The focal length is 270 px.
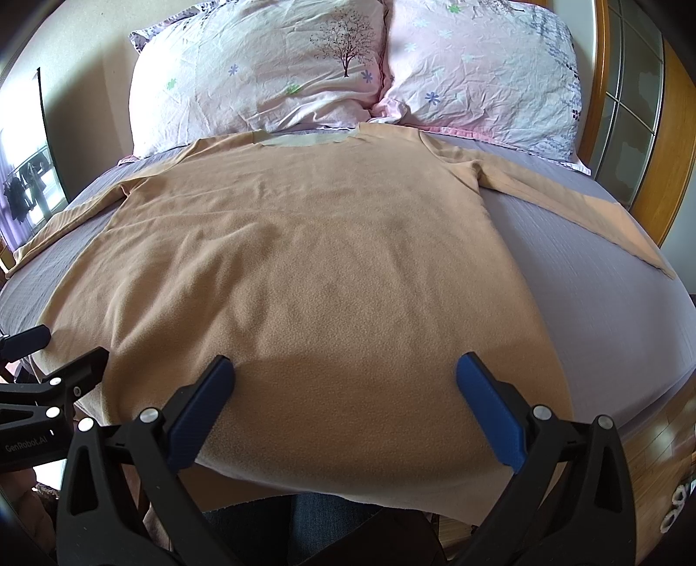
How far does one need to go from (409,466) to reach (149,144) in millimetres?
660

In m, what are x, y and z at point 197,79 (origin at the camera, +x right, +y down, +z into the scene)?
(-0.268, -0.376, 0.321)

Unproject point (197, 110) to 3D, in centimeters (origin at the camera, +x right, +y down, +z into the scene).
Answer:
(-27.1, -32.4, 35.8)

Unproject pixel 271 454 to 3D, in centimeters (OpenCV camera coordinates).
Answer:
(-2.9, 6.6, 8.8)

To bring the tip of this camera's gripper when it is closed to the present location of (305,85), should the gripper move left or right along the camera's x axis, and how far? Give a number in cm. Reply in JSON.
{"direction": "left", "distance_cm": 7.0}

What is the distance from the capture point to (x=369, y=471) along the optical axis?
86mm

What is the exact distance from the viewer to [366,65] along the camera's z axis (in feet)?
1.208

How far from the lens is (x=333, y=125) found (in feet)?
1.381

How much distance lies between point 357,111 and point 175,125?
13.87 inches

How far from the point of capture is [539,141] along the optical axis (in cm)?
39.1

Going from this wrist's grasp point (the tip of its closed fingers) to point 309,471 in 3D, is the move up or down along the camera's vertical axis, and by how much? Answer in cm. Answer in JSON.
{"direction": "down", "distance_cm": 3.6}

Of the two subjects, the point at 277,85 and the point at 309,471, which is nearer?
the point at 309,471

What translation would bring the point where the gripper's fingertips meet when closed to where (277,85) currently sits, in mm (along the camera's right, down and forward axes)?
(-118, -383, 228)

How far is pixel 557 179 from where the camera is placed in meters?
0.367

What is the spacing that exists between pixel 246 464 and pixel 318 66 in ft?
1.726

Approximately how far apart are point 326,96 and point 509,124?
1.168ft

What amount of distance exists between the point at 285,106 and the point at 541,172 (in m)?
0.488

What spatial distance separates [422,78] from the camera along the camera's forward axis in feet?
1.170

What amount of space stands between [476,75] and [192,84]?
51.2 centimetres

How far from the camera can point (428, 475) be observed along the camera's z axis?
0.278 feet

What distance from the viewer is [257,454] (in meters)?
0.088

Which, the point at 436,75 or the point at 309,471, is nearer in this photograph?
the point at 309,471

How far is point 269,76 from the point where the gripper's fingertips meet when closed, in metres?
0.472

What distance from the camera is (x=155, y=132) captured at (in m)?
0.378
